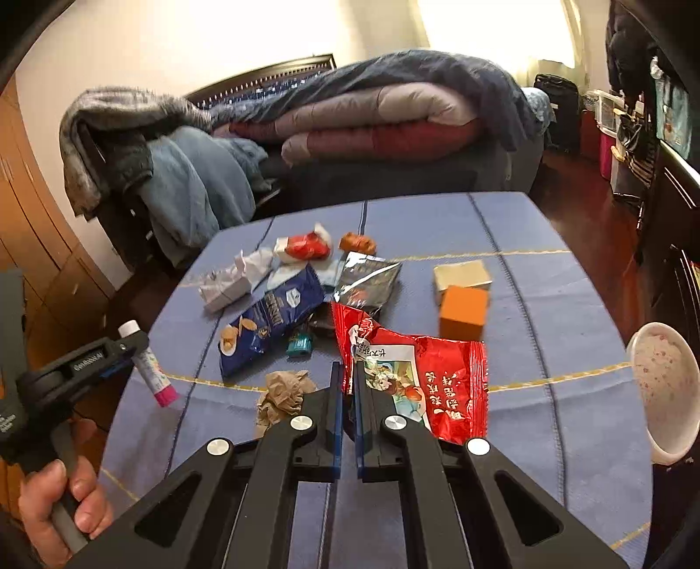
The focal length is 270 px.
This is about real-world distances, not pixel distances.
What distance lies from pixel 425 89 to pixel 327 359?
46.6 cm

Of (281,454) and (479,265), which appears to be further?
(479,265)

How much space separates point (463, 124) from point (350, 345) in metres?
0.437

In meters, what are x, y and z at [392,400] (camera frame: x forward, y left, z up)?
(0.092, -0.017, -0.036)

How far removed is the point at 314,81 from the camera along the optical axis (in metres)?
0.519

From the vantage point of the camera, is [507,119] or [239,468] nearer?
[239,468]

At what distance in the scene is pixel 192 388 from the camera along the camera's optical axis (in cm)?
23.8

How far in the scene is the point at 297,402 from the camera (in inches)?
7.17

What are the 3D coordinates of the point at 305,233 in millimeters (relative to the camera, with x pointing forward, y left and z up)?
(386, 60, 101)

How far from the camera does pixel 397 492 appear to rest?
0.462 feet

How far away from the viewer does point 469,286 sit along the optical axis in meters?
0.220

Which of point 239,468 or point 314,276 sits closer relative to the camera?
point 239,468

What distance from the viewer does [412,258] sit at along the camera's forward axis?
0.291 metres

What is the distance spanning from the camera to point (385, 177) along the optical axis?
0.539 m

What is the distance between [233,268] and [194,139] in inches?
20.93

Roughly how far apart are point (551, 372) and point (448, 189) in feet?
1.320

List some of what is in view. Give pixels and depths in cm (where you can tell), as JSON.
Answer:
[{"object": "red printed snack wrapper", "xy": [420, 381], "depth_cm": 12.3}, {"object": "blue cloth-covered bench", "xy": [547, 284], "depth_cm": 21.8}, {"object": "speckled white container", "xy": [665, 389]}]

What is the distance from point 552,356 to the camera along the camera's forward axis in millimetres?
170
